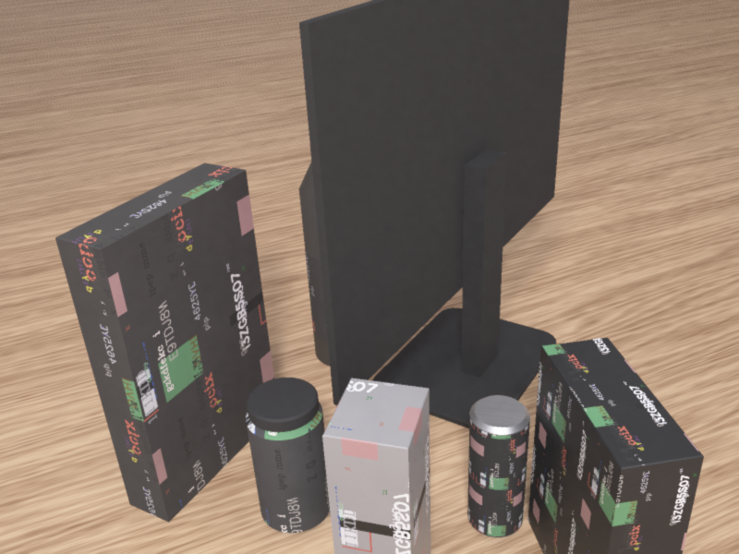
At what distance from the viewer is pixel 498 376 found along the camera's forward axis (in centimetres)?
90.7

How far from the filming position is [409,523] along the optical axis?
56.0cm

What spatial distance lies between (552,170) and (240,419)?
1.825 feet

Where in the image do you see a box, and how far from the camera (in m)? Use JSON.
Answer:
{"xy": [607, 458], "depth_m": 0.513}

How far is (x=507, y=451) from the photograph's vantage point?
647 mm

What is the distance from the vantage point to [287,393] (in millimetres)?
683

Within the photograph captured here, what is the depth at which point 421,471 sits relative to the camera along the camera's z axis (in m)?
0.587

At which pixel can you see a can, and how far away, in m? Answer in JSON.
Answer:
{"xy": [497, 465], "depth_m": 0.655}

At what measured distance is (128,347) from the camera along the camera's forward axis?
2.104 feet

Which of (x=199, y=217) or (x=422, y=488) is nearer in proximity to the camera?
(x=422, y=488)

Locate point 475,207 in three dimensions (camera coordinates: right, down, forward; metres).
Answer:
(0.115, -0.075, 0.804)

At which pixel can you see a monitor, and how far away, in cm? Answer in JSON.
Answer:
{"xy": [430, 186], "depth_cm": 73.7}

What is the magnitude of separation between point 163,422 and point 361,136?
1.076 ft

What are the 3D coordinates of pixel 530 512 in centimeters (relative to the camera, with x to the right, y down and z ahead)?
(15.4, 22.5, 70.7)

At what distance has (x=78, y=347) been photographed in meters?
1.027

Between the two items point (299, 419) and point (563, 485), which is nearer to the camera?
point (563, 485)

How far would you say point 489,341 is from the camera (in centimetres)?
90.6

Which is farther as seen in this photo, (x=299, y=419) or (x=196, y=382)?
(x=196, y=382)

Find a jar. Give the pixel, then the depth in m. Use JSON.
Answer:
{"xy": [288, 453], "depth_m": 0.665}

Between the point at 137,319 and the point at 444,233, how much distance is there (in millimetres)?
328

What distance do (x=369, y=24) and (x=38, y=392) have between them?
649 mm
